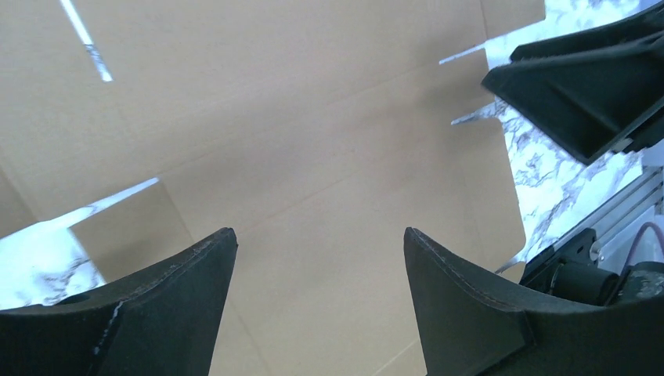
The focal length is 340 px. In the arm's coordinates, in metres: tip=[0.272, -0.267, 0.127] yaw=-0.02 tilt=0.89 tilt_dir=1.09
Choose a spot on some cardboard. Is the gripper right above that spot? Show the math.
Cardboard: at (282, 103)
Spot straight below the gripper: (249, 204)
Offset right in the image ≈ 0.025 m
Offset up in the image ≈ 0.074 m
Image right, in the arm's axes = (cos(yaw), sin(yaw)) = (cos(-0.02), sin(-0.02)) = (1.000, -0.020)
Image up, in the arm's axes = (-sin(yaw), cos(yaw)) = (0.020, 1.000)
Move = offset right × image right + offset up × image up = 0.025 × (1.000, -0.020) + 0.074 × (0.020, 1.000) = (0.026, 0.073) m
Goal = tip + move = (0.272, -0.267) + (0.026, 0.073) = (0.298, -0.194) m
Length of the move = √(0.026² + 0.073²) = 0.077 m
Lined up (within 0.02 m)? 0.077 ≥ 0.02, so no
